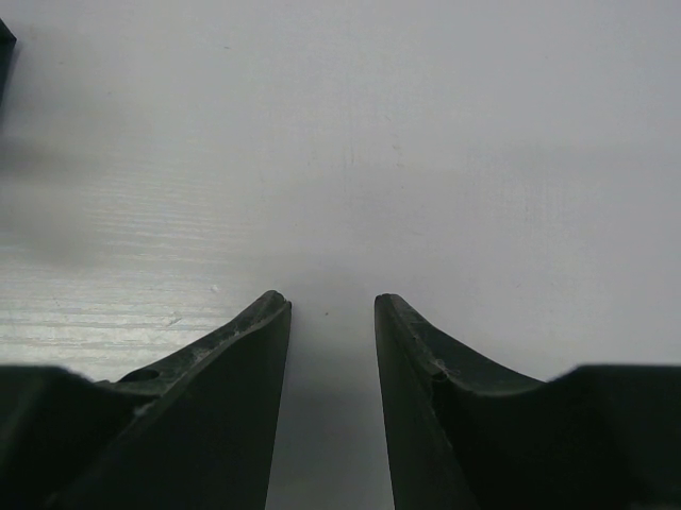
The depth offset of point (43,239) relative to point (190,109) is -1.0in.
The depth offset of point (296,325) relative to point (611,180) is -1.9in.
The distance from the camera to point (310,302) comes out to 6.2in.
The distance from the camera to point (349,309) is 6.3in.
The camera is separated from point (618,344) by 7.0in.
